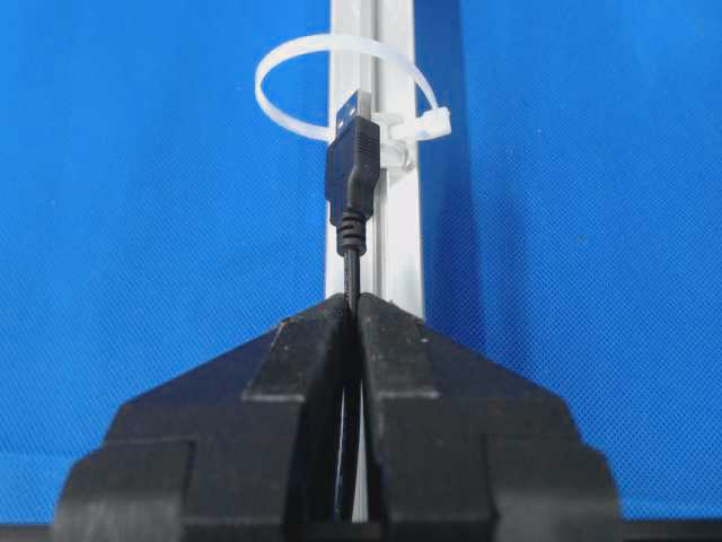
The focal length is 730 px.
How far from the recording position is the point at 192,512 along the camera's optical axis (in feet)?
0.257

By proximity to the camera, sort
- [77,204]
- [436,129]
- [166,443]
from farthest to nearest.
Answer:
1. [77,204]
2. [436,129]
3. [166,443]

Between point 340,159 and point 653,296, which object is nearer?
point 340,159

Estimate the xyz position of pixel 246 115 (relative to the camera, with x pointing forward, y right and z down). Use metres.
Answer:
(0.271, -0.041, -0.061)

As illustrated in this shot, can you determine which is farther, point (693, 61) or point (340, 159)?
point (693, 61)

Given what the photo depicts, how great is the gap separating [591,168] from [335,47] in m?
0.123

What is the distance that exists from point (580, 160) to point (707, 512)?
12.5cm

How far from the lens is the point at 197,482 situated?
3.12 inches

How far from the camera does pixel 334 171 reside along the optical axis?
16.9cm

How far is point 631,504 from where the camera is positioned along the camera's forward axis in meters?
0.217

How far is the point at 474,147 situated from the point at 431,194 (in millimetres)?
26

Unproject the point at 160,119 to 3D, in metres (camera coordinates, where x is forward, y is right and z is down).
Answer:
(0.270, -0.072, -0.060)

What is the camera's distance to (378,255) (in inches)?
8.82

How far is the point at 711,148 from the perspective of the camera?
270 millimetres

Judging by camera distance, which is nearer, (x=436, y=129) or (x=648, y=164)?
(x=436, y=129)

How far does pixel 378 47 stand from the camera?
0.618ft

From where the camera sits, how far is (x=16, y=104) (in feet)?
0.888

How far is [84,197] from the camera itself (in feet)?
0.837

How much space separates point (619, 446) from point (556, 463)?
159 mm

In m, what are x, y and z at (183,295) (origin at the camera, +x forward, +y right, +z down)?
(0.241, -0.057, 0.005)

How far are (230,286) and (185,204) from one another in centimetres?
3.5

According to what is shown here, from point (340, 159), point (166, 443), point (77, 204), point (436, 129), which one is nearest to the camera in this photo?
point (166, 443)

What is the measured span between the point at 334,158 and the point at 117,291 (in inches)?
4.18
